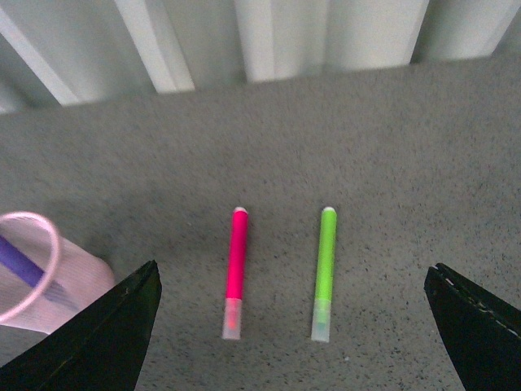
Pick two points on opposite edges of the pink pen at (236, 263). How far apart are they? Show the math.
Actual span ≈ 13.5 cm
Opposite edges: (230, 339), (241, 207)
Span in the image = √((241 - 230)² + (339 - 207)²) = 132 px
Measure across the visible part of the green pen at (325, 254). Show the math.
Actual span ≈ 13.2 cm
Opposite edges: (320, 340), (328, 207)
Span in the image = √((328 - 320)² + (340 - 207)²) = 133 px
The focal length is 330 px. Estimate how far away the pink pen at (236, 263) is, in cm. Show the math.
Depth = focal length × actual span / span in the image = 330 × 13.5 / 132 = 33.8 cm
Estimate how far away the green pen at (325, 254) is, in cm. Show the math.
Depth = focal length × actual span / span in the image = 330 × 13.2 / 133 = 32.8 cm
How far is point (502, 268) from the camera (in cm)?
30.5
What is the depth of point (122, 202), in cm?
39.0
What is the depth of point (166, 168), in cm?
41.1
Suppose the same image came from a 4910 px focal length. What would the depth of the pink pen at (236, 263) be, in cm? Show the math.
Depth = focal length × actual span / span in the image = 4910 × 13.5 / 132 = 502.2 cm
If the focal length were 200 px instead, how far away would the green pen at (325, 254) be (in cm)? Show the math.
Depth = focal length × actual span / span in the image = 200 × 13.2 / 133 = 19.8 cm
